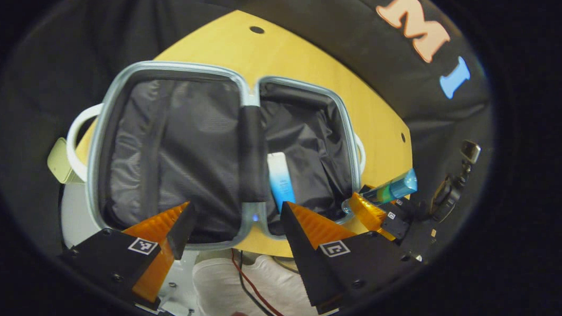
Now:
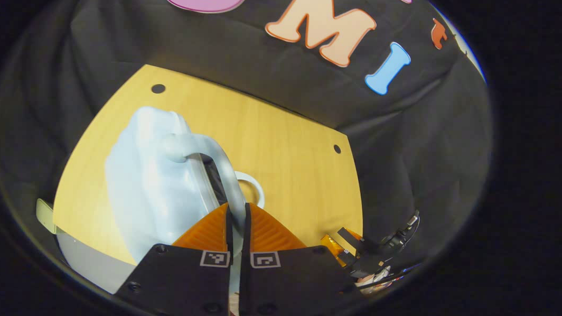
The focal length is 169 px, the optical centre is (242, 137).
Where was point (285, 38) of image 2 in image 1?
[390, 22]
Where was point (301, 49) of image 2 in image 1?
[400, 35]
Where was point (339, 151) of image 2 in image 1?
[404, 140]
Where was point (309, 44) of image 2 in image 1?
[407, 33]
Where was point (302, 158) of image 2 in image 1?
[381, 134]
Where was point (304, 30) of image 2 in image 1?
[404, 22]
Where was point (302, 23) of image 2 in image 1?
[404, 16]
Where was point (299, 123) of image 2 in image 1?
[378, 103]
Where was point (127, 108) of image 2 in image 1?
[227, 40]
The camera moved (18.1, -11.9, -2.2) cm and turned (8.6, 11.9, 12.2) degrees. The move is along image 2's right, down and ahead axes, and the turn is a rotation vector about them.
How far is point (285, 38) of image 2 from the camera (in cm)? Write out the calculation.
In image 1: (390, 22)
Lens distortion: too large to triangulate
Depth ≈ 41.4 cm
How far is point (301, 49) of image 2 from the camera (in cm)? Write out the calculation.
In image 1: (400, 35)
Lens distortion: too large to triangulate
Depth ≈ 43.9 cm
